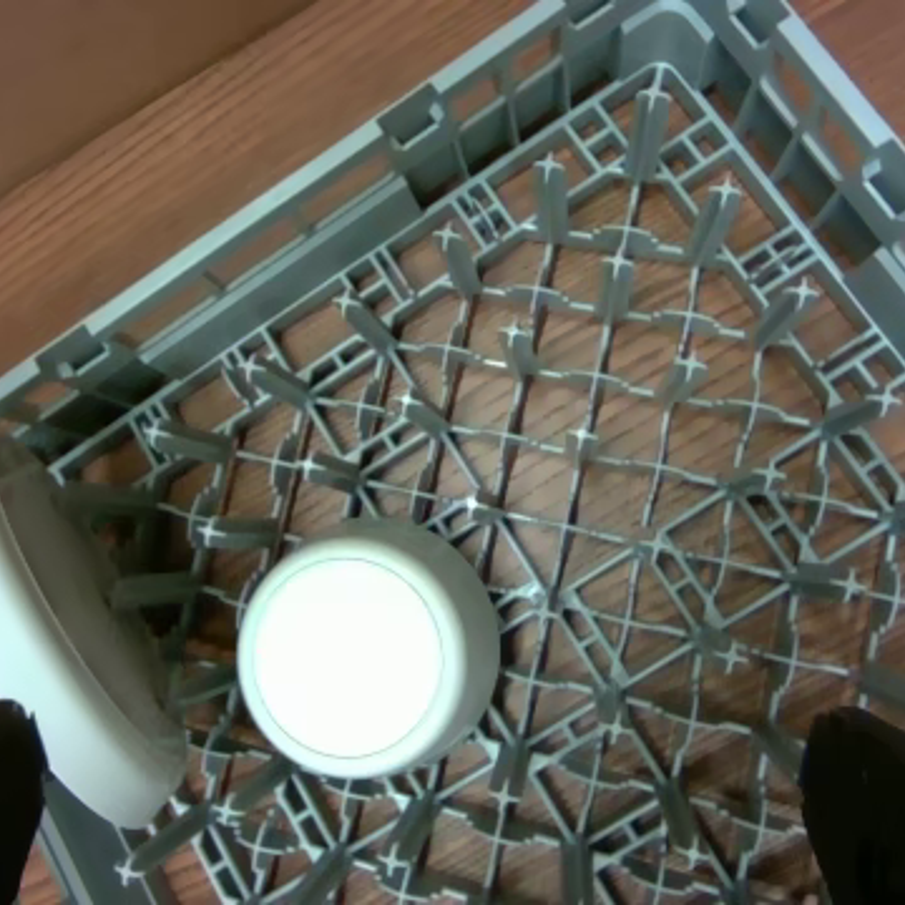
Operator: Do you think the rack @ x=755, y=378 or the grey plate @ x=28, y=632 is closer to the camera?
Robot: The grey plate is closest.
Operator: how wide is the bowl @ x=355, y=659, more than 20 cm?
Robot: No
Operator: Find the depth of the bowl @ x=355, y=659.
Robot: Close to 34 cm.
